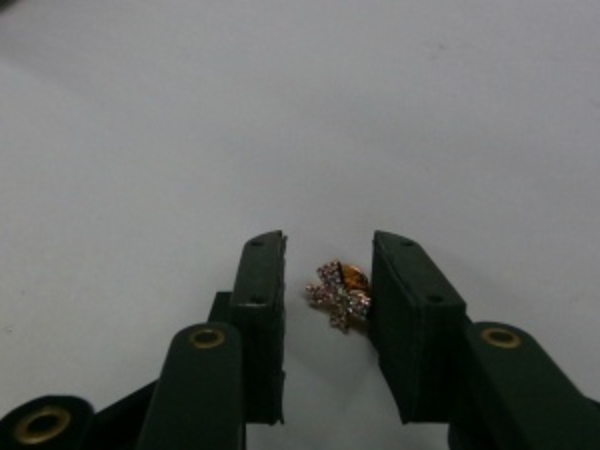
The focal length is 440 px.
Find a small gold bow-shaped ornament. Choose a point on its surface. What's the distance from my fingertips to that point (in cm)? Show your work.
Where the fingertips would meet: at (325, 265), depth ≈ 11.2 cm
Small gold bow-shaped ornament: at (341, 295), depth ≈ 9.7 cm
Forward = object depth - fingertip depth = 9.7 - 11.2 = -1.5 cm
Right of the fingertips ≈ 0.2 cm
Down from the fingertips ≈ 0.6 cm
Straight-line distance = √(forward² + right² + down²) = √((-1.5)² + 0.2² + 0.6²) = 1.6 cm
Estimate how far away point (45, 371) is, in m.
0.10
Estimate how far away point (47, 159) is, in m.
0.14
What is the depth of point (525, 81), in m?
0.15
